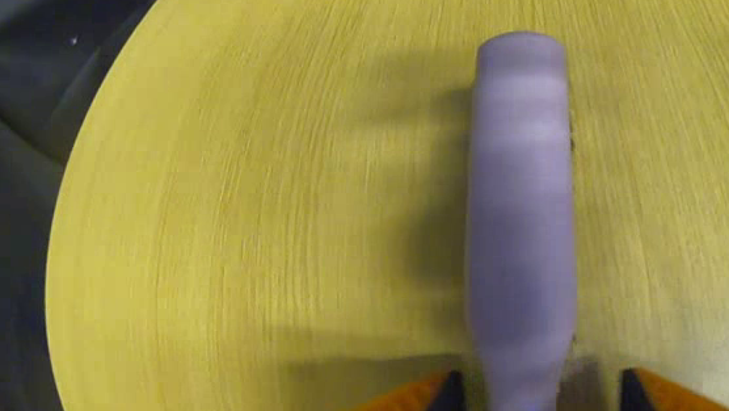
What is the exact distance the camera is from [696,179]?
0.143 metres

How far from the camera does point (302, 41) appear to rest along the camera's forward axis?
27.3cm

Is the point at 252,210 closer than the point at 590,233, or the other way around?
the point at 590,233

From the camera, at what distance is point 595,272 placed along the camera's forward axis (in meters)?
0.149

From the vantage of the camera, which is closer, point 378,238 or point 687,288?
point 687,288

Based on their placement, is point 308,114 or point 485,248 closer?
point 485,248

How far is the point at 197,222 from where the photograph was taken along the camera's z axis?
244 millimetres

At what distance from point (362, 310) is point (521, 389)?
8.9cm

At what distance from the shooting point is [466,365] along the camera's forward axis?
6.17 inches

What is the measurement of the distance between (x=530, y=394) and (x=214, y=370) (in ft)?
0.560

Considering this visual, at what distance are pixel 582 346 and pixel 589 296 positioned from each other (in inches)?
0.94

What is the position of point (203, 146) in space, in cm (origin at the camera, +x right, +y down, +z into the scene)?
(-11.2, -4.1, 26.7)

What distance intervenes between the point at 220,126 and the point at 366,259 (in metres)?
0.151

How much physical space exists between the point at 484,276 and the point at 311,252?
10.3cm

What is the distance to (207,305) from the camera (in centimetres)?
22.0

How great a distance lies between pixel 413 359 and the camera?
16.6cm

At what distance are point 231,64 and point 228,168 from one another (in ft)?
0.337

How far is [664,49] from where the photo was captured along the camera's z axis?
0.563 ft

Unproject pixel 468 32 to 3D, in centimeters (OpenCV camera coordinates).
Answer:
(5.4, -11.6, 22.3)

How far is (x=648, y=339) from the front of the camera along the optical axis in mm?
130

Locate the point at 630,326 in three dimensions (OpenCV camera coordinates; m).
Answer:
(0.100, 0.057, 0.135)
